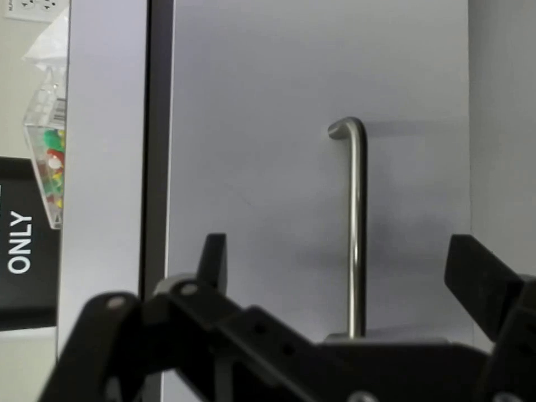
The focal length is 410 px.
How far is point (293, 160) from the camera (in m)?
0.193
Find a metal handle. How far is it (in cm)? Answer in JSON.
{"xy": [345, 129], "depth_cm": 18.1}
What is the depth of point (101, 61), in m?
0.209
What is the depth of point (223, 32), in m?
0.190
